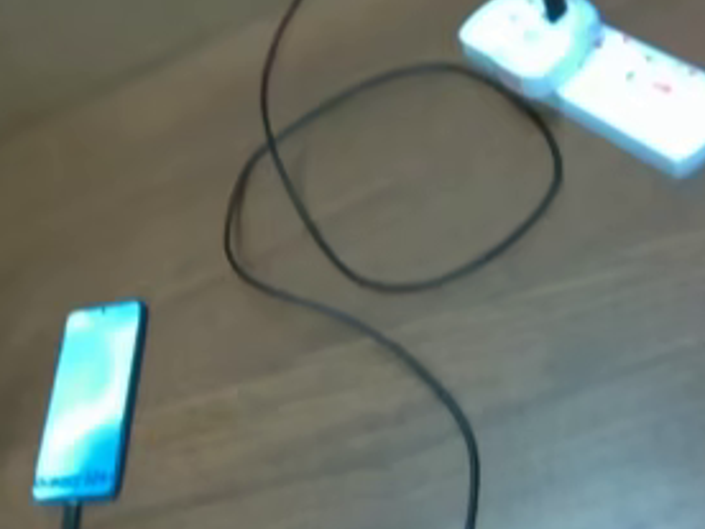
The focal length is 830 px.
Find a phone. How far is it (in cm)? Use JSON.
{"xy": [83, 443], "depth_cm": 61.2}
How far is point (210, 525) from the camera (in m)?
0.545
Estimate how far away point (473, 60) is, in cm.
62.7
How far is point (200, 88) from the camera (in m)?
0.766
